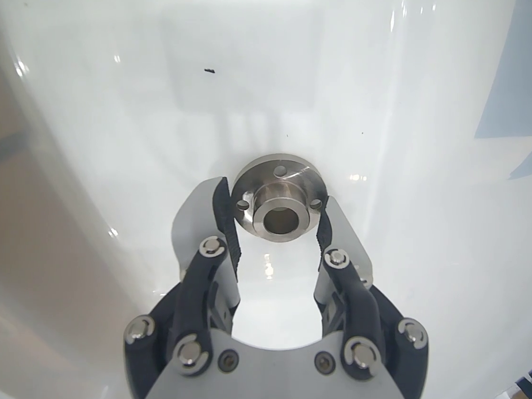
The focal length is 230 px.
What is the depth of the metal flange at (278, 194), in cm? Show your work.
Physical size ~ 4.9 cm
Opposite edges: (263, 239), (292, 155)
Size in pixels = sqrt((292 - 263)**2 + (239 - 155)**2) = 89 px
Distance = focal length * physical size / size in pixels = 230 * 4.9 / 89 = 12.7 cm
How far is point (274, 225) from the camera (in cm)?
12.8
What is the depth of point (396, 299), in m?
0.208
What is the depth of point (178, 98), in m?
0.105
